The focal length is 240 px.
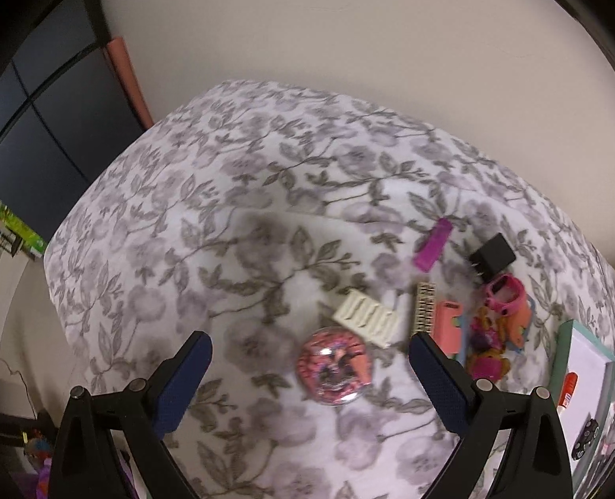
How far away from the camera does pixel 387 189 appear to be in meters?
0.306

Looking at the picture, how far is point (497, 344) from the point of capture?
0.178 meters

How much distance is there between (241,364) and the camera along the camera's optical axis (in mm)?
212

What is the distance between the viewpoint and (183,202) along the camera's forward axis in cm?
32.1

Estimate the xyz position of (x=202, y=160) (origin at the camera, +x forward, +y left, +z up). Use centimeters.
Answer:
(36.7, 17.7, 15.3)

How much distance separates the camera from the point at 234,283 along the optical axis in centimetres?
25.4

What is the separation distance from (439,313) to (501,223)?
0.195 m

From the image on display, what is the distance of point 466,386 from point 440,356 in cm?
2.1

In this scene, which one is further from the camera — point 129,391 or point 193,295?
point 193,295

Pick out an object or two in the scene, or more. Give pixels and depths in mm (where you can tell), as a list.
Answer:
- flat purple bar [433,250]: 251 mm
- round clear pink-filled dome [334,365]
- cream ribbed block [367,319]: 185 mm

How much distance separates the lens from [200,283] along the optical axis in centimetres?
25.6

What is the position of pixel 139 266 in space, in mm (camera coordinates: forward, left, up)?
(274, 229, -19)

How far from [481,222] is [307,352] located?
0.939ft

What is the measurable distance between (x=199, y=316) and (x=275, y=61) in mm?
602

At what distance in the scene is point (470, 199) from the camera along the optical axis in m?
0.290

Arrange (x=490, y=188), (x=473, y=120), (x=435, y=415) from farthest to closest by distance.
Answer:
1. (x=473, y=120)
2. (x=490, y=188)
3. (x=435, y=415)

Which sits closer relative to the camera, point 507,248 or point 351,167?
point 507,248

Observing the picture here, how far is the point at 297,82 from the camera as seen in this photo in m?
0.499
